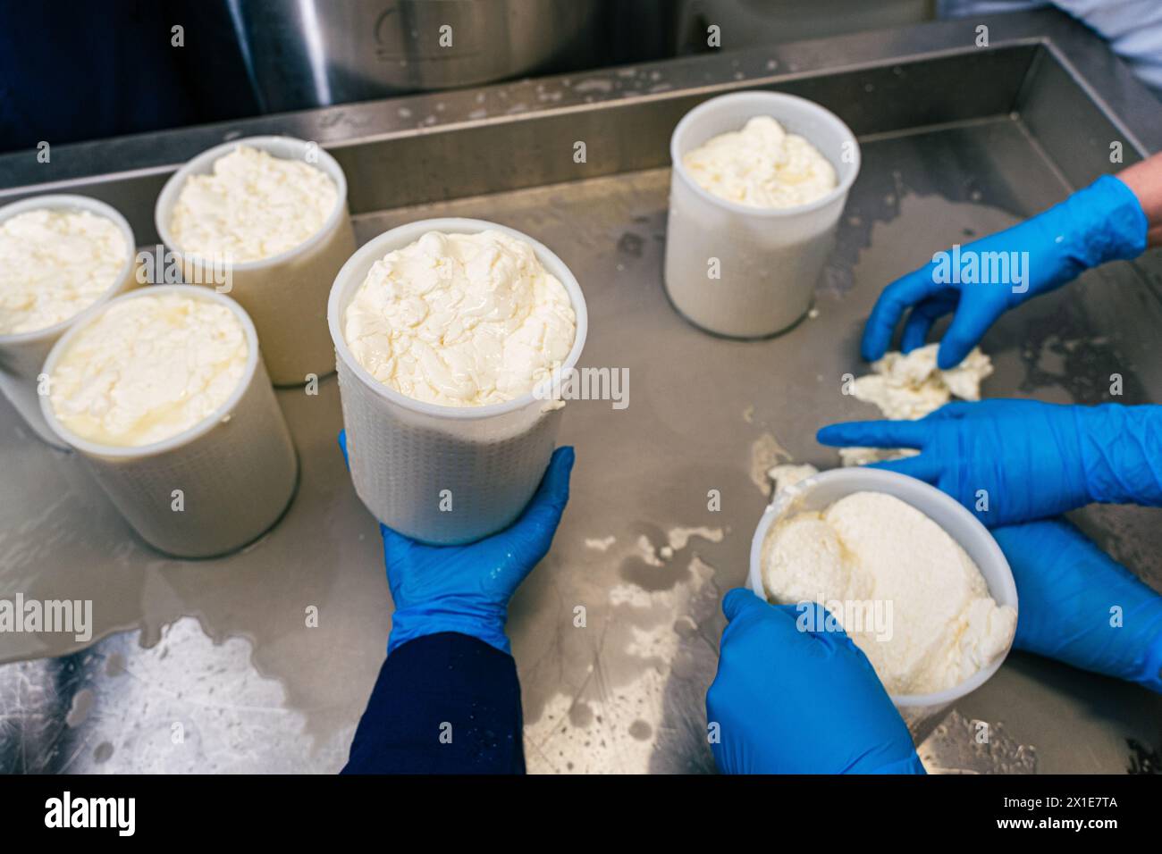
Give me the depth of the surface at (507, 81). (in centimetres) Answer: 76.0
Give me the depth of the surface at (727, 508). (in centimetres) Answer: 64.2
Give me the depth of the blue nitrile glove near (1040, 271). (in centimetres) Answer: 67.3
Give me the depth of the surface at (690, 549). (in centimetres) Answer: 62.7
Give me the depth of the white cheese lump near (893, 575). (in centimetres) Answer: 54.2
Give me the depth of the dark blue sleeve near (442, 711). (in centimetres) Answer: 50.2
